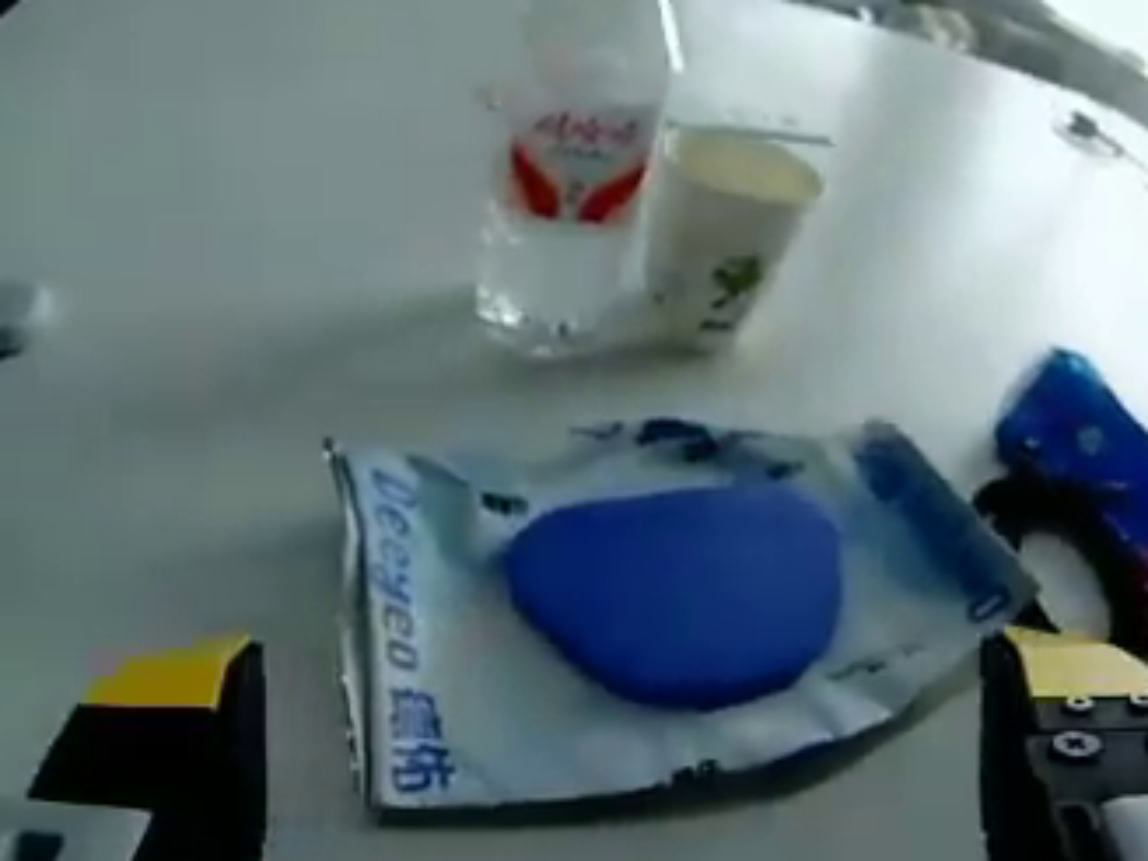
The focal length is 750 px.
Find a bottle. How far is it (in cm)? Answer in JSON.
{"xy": [593, 57], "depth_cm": 21.9}
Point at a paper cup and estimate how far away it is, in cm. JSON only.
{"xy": [733, 197], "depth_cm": 26.5}
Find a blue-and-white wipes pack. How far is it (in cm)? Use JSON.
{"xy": [470, 715], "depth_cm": 16.8}
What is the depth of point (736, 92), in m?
0.631
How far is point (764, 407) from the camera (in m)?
0.301
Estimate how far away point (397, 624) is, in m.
0.174
